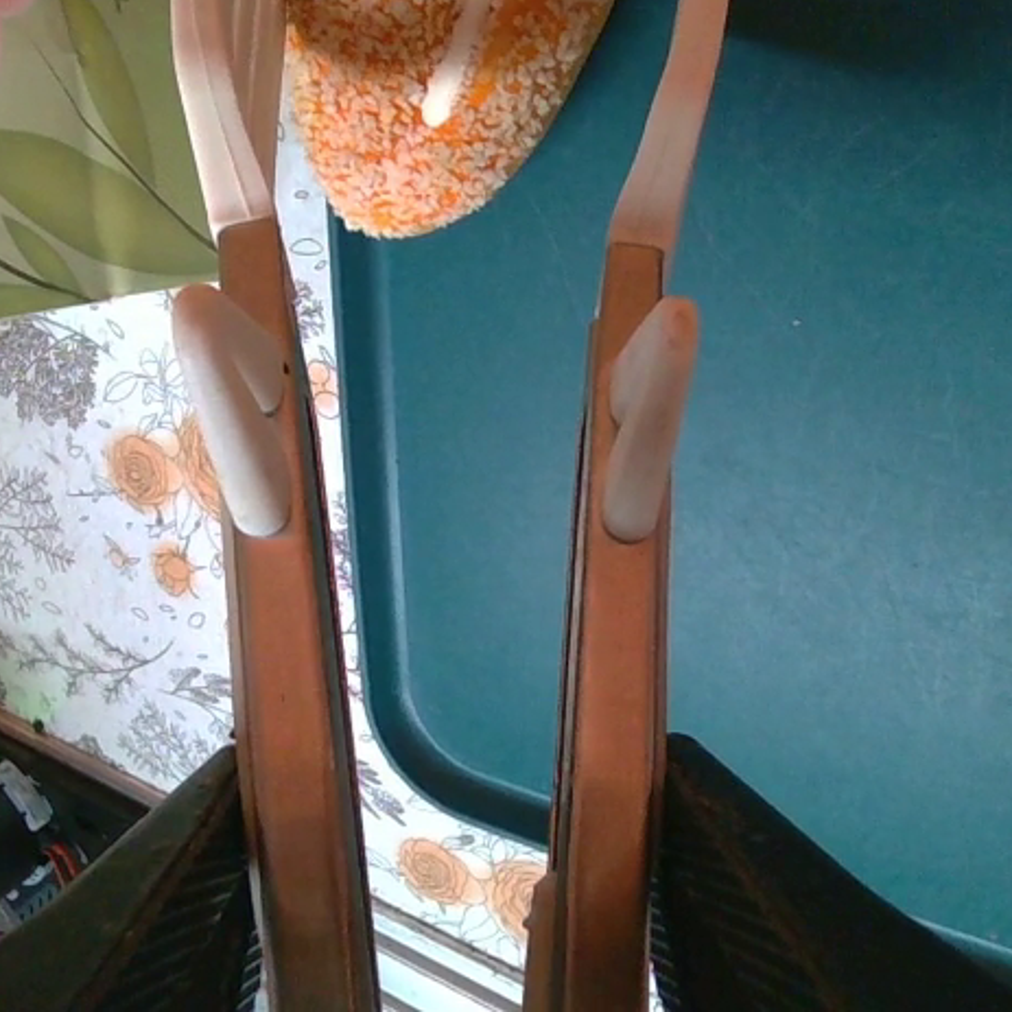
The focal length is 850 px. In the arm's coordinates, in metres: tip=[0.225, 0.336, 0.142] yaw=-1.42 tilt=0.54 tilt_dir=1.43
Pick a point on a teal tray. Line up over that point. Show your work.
Teal tray: pixel (903, 519)
Where the gripper would land: (455, 780)
Gap right in the image ~ 0.039 m
Gap up in the image ~ -0.003 m
Image right, in the arm's axes = (cos(yaw), sin(yaw)) = (cos(-1.42), sin(-1.42)) = (0.150, -0.989)
Image up, in the arm's axes = (-sin(yaw), cos(yaw)) = (0.989, 0.150)
Move = gap right * image right + gap up * image up = 0.039 * (0.150, -0.989) + (-0.003) * (0.989, 0.150) = (0.003, -0.039) m
Target = tip + move = (0.225, 0.336) + (0.003, -0.039) = (0.228, 0.297) m
Distance to move = sqrt(0.003**2 + (-0.039)**2) = 0.039 m
Lined up already (within 0.02 m)? 0.039 >= 0.02, so no
